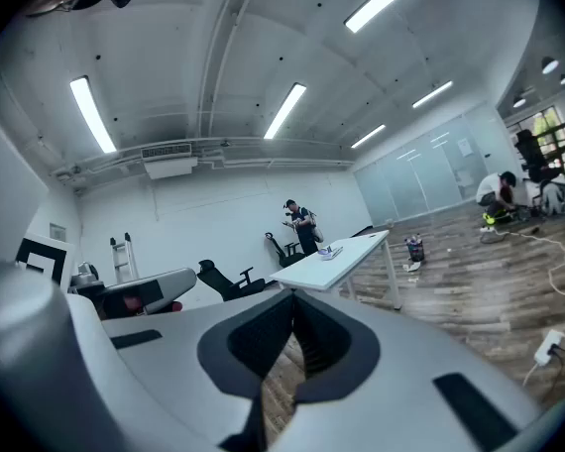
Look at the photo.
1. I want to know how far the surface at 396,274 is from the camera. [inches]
61.9 inches
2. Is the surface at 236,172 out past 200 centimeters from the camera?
yes
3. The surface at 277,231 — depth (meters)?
3.512 meters
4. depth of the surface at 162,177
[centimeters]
260.2 centimeters
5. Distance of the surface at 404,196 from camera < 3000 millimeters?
no
